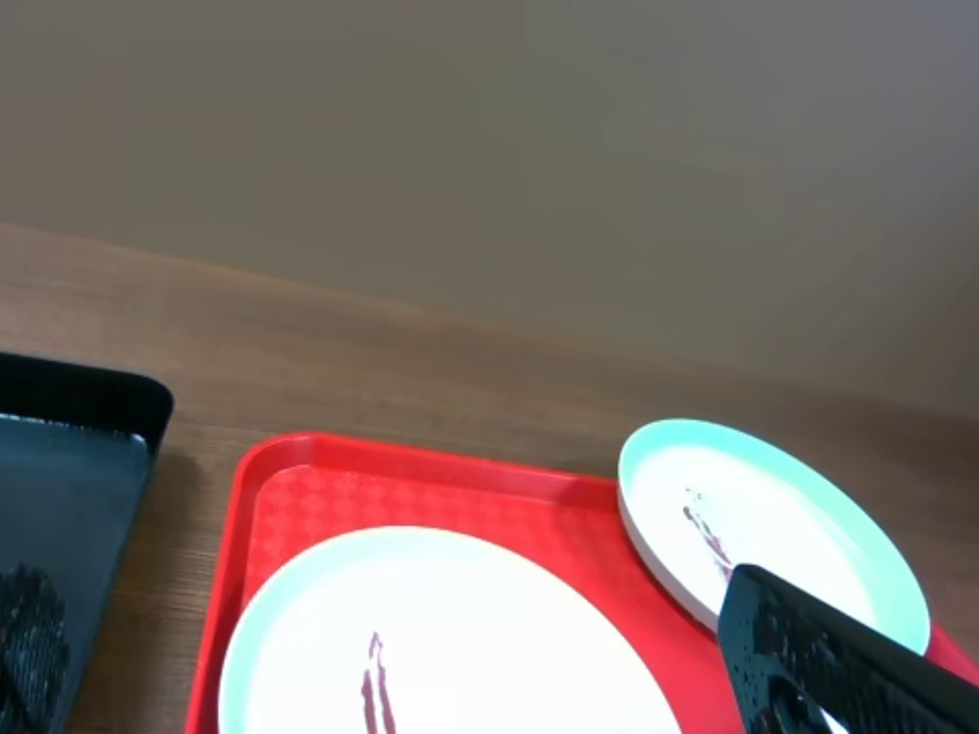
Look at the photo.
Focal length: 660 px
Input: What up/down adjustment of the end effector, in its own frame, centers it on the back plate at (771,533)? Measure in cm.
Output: 21.1 down
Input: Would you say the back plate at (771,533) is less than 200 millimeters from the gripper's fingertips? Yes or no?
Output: no
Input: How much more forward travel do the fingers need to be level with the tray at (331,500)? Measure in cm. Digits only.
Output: 22.8
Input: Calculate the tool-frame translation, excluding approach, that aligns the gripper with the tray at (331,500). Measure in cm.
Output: 3.4 left and 15.6 down
